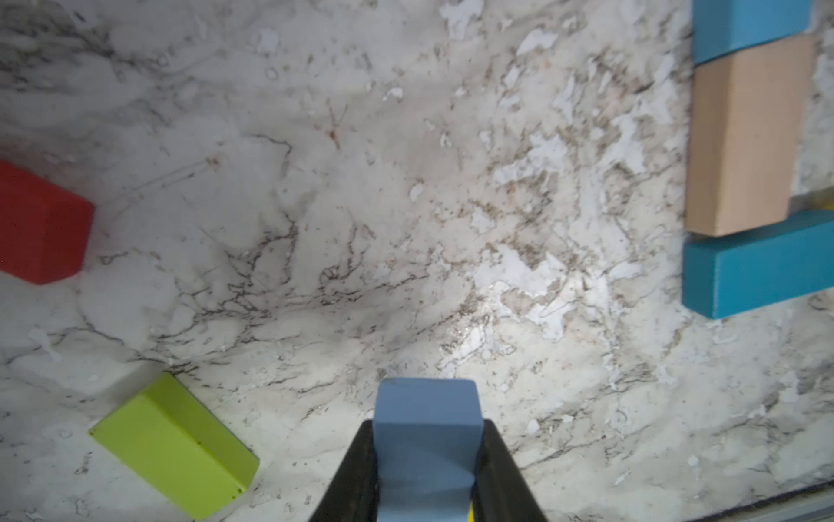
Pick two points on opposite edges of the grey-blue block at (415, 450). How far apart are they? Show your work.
Real size ~ 2.6 cm
Edge pixels: (375, 450), (478, 450)
Apparent size = 478 - 375 = 103 px
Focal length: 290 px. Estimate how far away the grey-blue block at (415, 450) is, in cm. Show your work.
Distance from the camera = focal length * real size / apparent size = 290 * 2.6 / 103 = 7.3 cm
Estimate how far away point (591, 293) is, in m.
0.135
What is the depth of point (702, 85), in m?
0.107
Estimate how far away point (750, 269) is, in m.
0.119
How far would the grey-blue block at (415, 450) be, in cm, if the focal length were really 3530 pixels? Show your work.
Distance from the camera = focal length * real size / apparent size = 3530 * 2.6 / 103 = 89.1 cm
